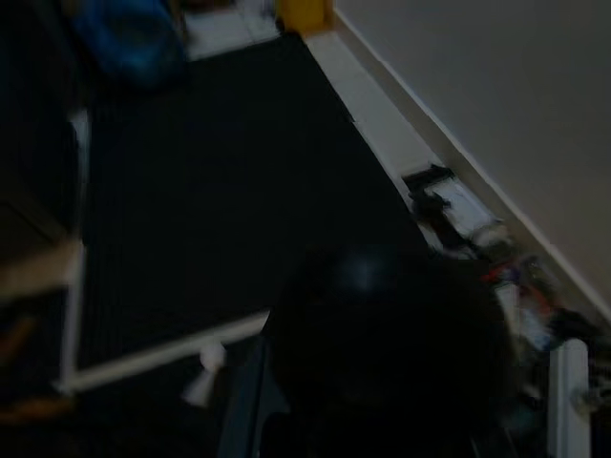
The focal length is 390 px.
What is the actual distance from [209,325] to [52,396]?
363mm

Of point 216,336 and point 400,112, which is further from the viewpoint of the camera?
point 400,112

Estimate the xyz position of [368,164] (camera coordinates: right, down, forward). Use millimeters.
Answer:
(185, -193, 1154)

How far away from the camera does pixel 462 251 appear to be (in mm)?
936

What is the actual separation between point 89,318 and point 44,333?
11.1 cm

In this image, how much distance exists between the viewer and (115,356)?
88.8 centimetres

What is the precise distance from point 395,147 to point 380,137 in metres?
0.064

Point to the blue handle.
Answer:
[243, 410]

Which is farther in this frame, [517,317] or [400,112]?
[400,112]

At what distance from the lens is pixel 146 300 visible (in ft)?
3.162

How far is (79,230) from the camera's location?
1121mm

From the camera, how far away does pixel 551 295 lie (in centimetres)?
79.7

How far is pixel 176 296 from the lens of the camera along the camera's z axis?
0.960 m

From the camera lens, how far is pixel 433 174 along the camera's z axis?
1093 mm

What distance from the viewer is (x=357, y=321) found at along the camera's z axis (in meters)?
0.109

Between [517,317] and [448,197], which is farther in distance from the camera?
[448,197]

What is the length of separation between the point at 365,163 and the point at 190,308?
2.088ft

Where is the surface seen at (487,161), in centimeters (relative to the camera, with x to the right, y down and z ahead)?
(43.8, -16.5, 93.7)
